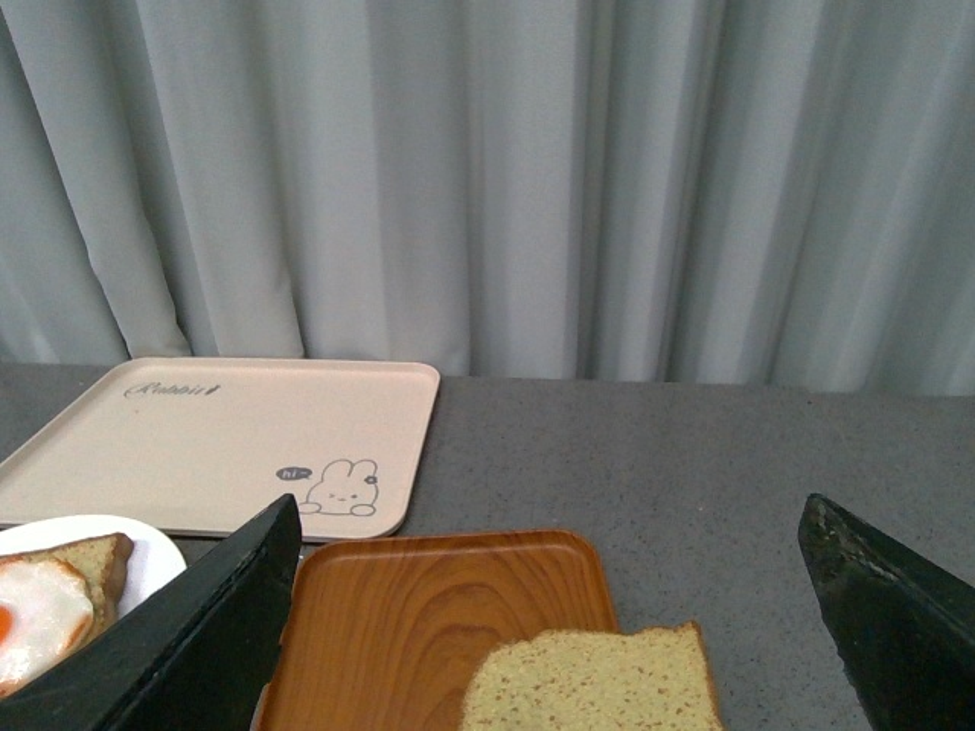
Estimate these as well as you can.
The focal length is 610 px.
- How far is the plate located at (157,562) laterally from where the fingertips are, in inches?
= 9.3 left
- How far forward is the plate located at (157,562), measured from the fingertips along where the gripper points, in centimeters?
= 21.6
